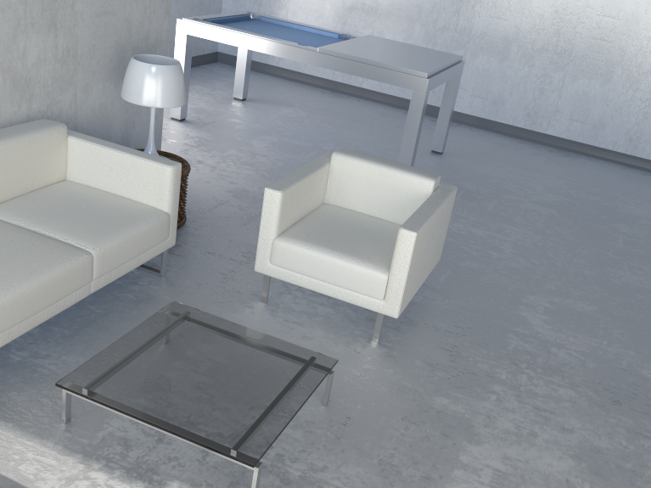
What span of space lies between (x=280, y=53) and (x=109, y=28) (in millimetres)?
1815

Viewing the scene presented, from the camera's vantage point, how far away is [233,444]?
2454 millimetres

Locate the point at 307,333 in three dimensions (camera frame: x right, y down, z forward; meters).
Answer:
(-0.08, 0.42, 3.52)

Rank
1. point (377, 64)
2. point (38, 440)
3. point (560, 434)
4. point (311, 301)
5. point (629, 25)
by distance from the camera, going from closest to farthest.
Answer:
point (38, 440)
point (560, 434)
point (311, 301)
point (377, 64)
point (629, 25)

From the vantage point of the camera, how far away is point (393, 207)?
3.92 meters

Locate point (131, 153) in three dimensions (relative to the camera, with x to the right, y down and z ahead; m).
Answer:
(-0.93, -0.44, 3.64)

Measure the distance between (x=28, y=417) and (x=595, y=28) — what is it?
20.4ft

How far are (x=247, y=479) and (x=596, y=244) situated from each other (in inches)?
137

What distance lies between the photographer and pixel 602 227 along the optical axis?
553 cm

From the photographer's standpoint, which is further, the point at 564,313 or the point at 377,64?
the point at 377,64

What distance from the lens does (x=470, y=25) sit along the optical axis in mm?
7444

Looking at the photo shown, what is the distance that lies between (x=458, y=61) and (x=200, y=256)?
3.26 metres

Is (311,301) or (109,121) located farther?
(109,121)

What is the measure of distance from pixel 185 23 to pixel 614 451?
451cm

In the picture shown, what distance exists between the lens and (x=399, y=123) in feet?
24.3

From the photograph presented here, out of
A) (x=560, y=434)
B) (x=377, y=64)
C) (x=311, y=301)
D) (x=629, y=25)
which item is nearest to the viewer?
(x=560, y=434)

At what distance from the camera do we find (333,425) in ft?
9.60

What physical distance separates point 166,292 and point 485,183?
3246mm

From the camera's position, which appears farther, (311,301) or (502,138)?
(502,138)

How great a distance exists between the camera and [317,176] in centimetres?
387

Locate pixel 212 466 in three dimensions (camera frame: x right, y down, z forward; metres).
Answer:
(-0.39, 0.77, 2.62)

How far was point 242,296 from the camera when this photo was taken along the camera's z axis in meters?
3.75

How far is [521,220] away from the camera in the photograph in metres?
5.41
